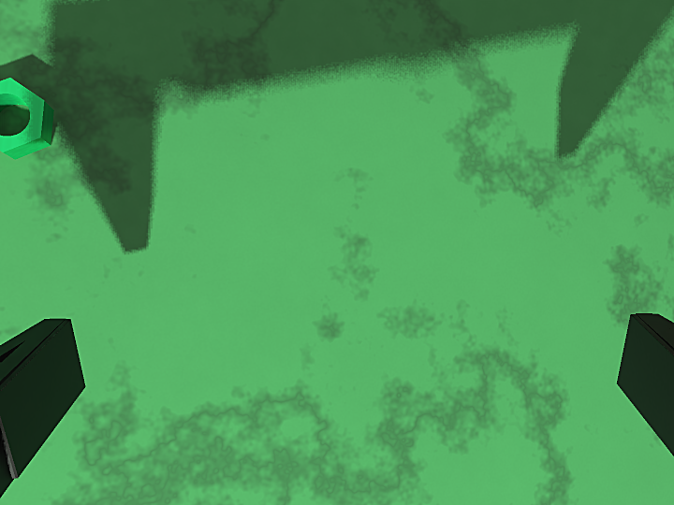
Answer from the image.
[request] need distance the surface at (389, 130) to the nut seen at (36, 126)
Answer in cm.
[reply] ~9.3 centimetres
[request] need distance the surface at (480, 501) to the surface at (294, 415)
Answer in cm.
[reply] ~6.2 centimetres
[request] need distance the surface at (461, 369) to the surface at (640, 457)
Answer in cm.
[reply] ~6.8 centimetres
